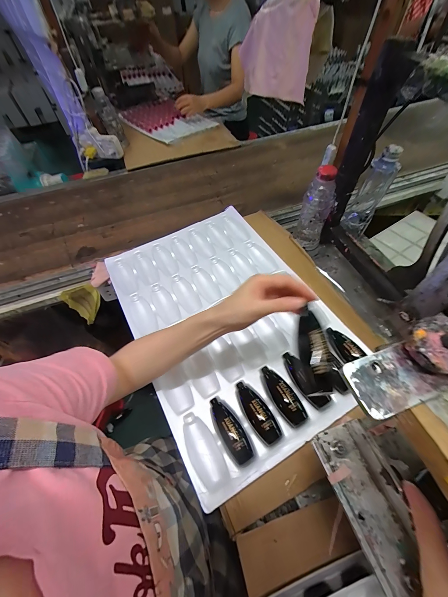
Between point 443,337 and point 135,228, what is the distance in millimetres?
822

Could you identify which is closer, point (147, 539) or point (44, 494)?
point (44, 494)

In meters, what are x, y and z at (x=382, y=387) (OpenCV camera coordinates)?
(0.089, 0.050, 0.138)

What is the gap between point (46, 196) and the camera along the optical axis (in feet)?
2.939

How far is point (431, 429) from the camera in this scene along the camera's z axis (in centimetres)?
13.2

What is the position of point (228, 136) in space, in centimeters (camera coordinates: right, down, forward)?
(1.7, -68.6, 103.6)

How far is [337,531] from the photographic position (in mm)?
333

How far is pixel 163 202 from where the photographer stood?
0.873 metres

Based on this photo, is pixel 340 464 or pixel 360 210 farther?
pixel 360 210

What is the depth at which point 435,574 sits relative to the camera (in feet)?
0.576

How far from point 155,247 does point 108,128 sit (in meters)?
0.659

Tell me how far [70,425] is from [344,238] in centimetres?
61.7

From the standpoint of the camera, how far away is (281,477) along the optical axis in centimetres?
36.5

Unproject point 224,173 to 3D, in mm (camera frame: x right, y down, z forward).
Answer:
(3, -475, 933)

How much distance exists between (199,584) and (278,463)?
19.0 centimetres

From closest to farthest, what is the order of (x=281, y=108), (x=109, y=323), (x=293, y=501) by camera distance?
1. (x=293, y=501)
2. (x=109, y=323)
3. (x=281, y=108)

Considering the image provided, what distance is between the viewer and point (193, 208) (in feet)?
2.741

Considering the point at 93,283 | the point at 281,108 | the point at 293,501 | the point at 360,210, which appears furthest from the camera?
the point at 281,108

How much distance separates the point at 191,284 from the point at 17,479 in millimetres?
437

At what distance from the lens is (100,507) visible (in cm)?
20.5

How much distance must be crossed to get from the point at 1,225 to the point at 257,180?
91.5 cm

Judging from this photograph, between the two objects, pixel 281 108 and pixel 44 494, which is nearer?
pixel 44 494

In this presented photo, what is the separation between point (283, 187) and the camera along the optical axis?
34.67 inches
